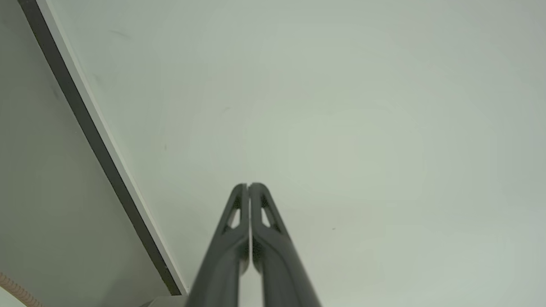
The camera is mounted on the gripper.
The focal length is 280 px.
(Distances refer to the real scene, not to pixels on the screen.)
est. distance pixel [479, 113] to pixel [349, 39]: 0.34 m
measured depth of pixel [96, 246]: 0.63 m
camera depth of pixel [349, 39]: 0.57 m
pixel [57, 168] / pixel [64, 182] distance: 0.04 m
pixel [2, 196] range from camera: 0.42 m
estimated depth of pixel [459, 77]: 0.60 m
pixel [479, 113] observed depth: 0.64 m
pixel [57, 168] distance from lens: 0.55 m
